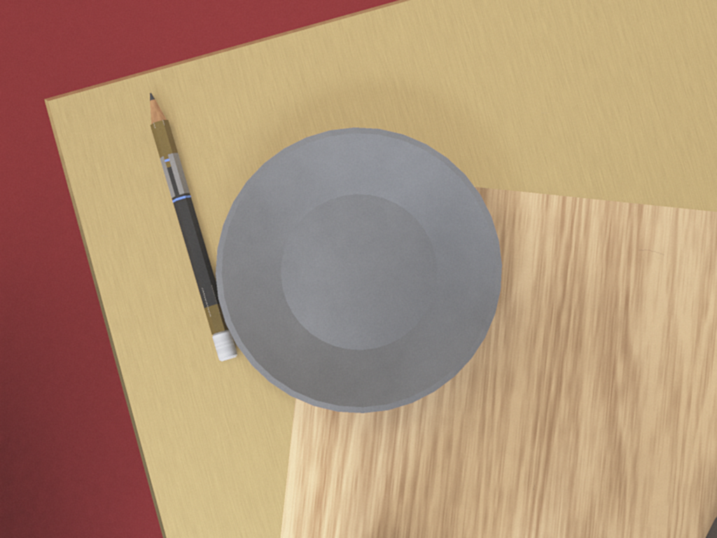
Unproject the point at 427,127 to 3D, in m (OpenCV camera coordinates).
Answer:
(0.036, -0.074, 0.819)

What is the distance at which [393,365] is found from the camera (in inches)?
31.52

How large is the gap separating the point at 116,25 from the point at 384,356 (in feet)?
3.087

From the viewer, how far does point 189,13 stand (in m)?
1.654

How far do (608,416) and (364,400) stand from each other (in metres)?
0.128

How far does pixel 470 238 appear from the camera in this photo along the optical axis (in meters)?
0.799

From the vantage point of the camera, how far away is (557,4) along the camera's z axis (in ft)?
2.698

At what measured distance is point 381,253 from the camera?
0.810 metres

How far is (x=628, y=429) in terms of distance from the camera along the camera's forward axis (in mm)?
808

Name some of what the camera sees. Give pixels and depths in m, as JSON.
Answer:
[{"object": "pencil", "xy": [191, 232], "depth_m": 0.807}]

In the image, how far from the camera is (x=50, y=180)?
1644 millimetres

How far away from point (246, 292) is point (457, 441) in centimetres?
13.3

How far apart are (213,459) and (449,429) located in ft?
0.404

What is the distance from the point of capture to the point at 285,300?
809mm

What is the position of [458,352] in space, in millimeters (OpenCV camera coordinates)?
(50, 42, 791)
